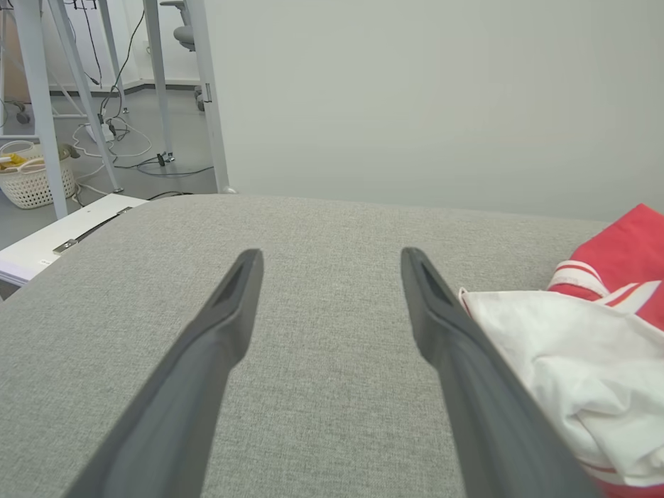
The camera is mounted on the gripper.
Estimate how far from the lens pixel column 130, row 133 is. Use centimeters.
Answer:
The camera is separated from pixel column 130, row 133 by 188.2 cm.
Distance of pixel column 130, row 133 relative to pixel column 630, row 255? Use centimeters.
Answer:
The vector from pixel column 630, row 255 to pixel column 130, row 133 has a length of 222.3 cm.
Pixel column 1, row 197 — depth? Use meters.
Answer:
From where the picture was taken, pixel column 1, row 197 is about 1.208 m away.
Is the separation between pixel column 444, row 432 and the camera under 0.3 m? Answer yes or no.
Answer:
yes
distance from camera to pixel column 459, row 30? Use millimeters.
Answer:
The range from the camera to pixel column 459, row 30 is 512 mm.
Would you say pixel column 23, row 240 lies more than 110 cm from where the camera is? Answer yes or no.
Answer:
no
